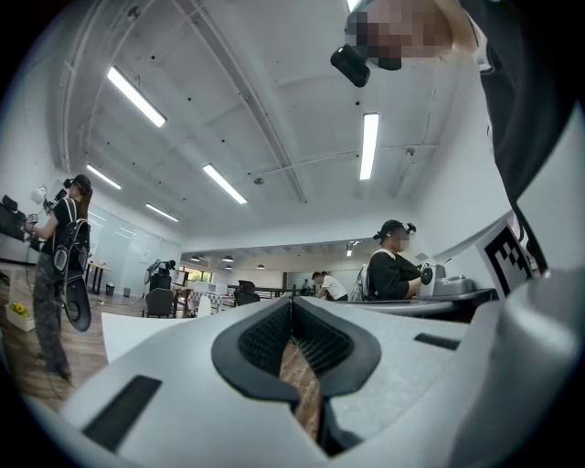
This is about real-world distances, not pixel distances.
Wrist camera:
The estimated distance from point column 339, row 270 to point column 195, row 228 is 6.49 m.
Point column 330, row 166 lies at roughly 2.89 m from the camera.
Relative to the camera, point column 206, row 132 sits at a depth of 2.20 m.
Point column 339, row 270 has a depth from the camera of 5.44 m.
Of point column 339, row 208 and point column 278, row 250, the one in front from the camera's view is point column 339, row 208.
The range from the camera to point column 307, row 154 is 2.66 m.
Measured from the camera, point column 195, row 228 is 5.37 m away.
